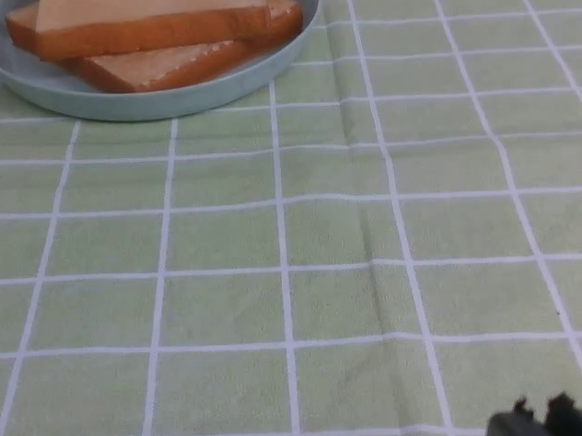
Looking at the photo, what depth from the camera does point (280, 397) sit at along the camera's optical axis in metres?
0.274

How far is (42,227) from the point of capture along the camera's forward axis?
0.347 m

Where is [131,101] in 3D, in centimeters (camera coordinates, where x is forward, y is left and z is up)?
(39.8, 7.6, 5.6)

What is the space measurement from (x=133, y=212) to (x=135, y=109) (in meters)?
0.069

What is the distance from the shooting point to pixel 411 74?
436mm

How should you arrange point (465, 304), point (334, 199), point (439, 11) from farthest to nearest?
point (439, 11) > point (334, 199) > point (465, 304)

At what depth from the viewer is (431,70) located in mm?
440

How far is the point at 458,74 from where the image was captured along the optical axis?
435 mm

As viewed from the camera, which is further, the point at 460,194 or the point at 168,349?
the point at 460,194

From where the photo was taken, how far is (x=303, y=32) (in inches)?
17.07

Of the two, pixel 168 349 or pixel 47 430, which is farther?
pixel 168 349

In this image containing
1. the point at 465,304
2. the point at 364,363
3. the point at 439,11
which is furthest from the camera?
the point at 439,11

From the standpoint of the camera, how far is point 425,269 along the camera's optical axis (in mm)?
322

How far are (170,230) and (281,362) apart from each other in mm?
87

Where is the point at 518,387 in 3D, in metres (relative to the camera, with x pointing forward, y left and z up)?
(0.278, -0.074, -0.056)

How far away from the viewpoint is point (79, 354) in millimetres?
290

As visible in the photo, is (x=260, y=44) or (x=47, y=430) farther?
(x=260, y=44)

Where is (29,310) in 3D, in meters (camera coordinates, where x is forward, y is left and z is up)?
(0.307, 0.099, -0.035)

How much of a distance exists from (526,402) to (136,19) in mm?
265

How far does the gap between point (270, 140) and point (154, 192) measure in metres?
0.063

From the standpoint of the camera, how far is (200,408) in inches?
10.67

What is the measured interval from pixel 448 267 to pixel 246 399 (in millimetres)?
98

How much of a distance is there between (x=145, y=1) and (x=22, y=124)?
90 millimetres
